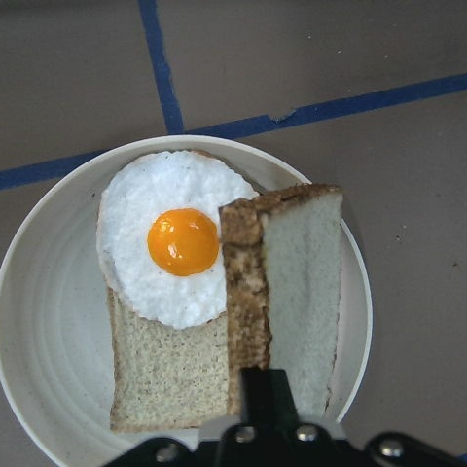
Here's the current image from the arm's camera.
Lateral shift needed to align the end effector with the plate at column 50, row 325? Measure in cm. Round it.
11 cm left
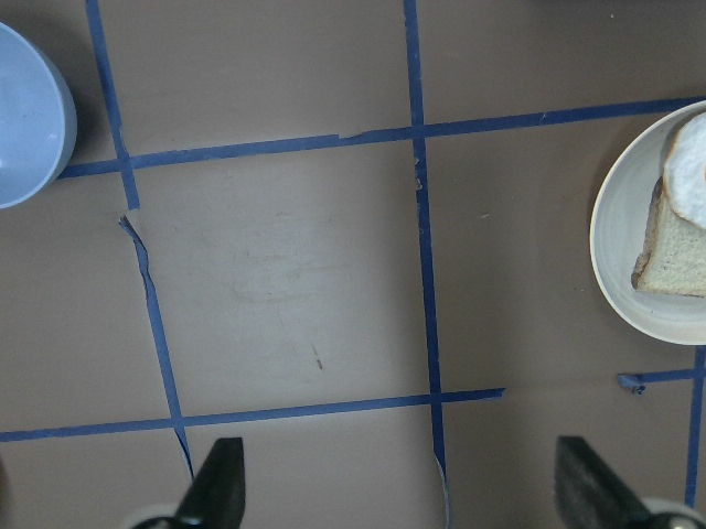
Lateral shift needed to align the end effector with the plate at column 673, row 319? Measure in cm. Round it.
26 cm right
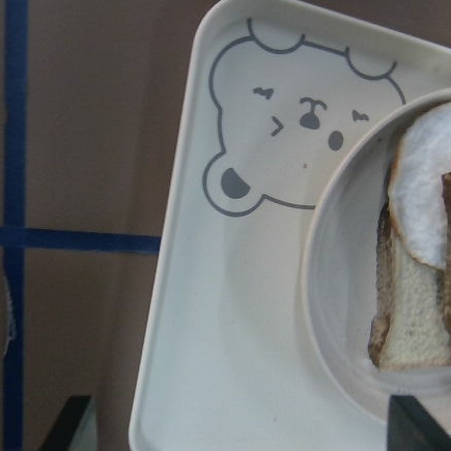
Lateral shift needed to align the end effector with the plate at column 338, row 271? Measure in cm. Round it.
7 cm right
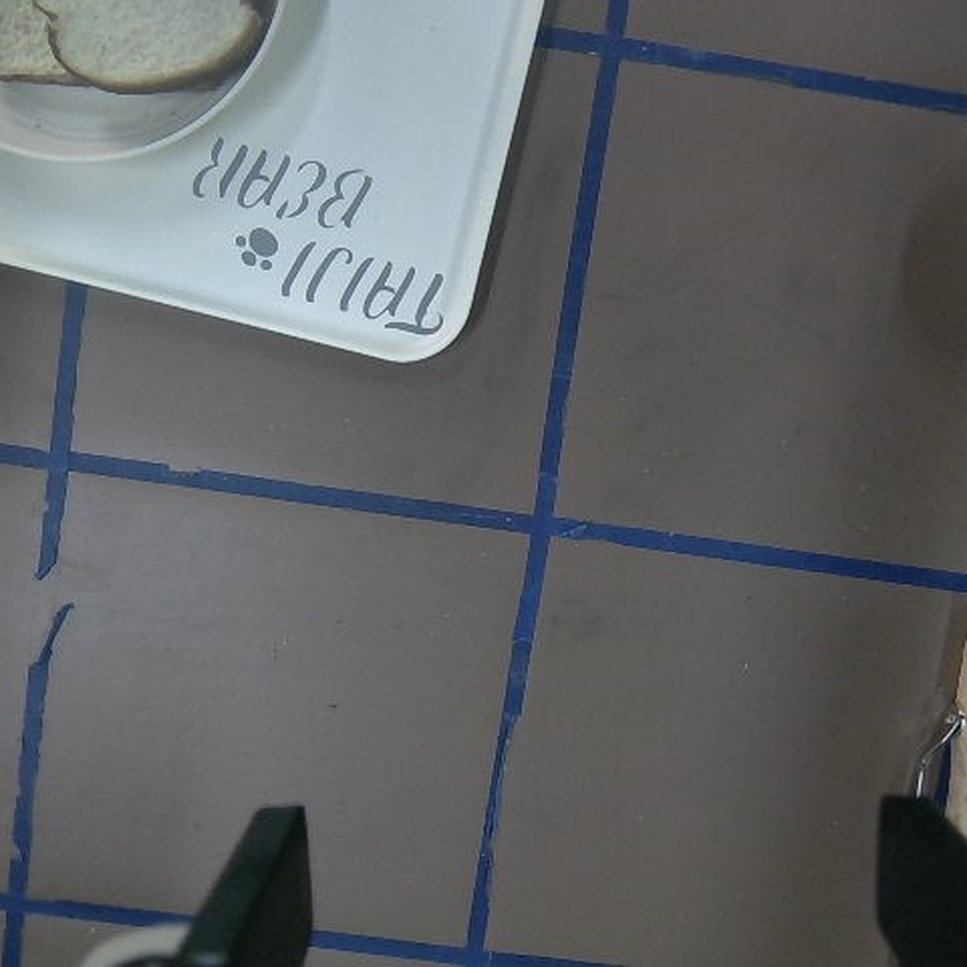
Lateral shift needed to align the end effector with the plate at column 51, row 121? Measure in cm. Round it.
24 cm left
